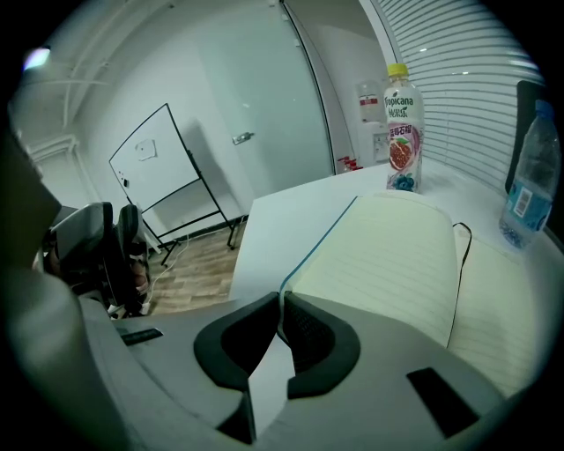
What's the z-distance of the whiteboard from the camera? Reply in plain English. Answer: From where the picture was taken, the whiteboard is about 1129 mm away.
